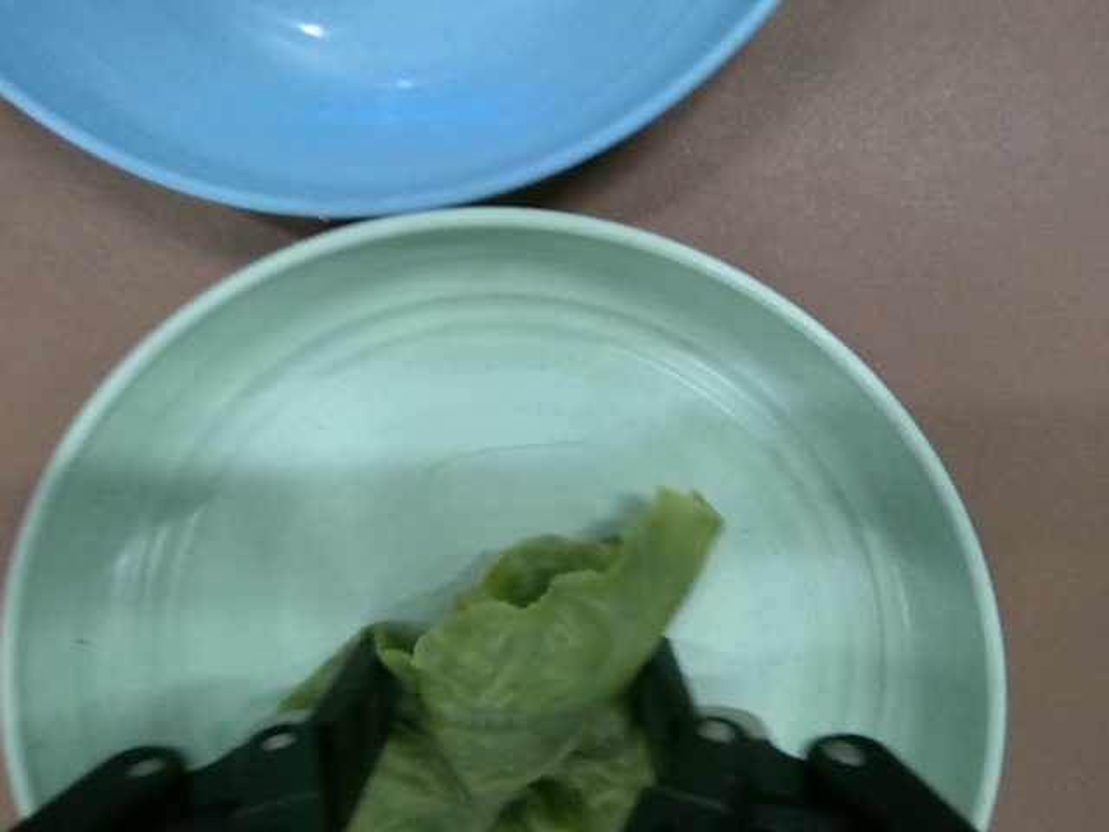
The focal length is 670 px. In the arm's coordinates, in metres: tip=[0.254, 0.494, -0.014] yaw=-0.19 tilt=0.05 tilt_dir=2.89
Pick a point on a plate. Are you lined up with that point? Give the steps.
Plate: at (421, 390)
Going straight down, the gripper lands at: (514, 662)
Gap right in the image ≈ -0.018 m
Gap up in the image ≈ 0.068 m
Image right, in the arm's axes = (cos(yaw), sin(yaw)) = (cos(-0.19), sin(-0.19)) = (0.982, -0.189)
Image up, in the arm's axes = (-sin(yaw), cos(yaw)) = (0.189, 0.982)
Move = gap right × image right + gap up × image up = -0.018 × (0.982, -0.189) + 0.068 × (0.189, 0.982) = (-0.005, 0.070) m
Goal = tip + move = (0.254, 0.494) + (-0.005, 0.070) = (0.249, 0.564) m
Distance to move = √((-0.005)² + 0.070²) = 0.070 m
Lined up (within 0.02 m)? 0.070 ≥ 0.02, so no
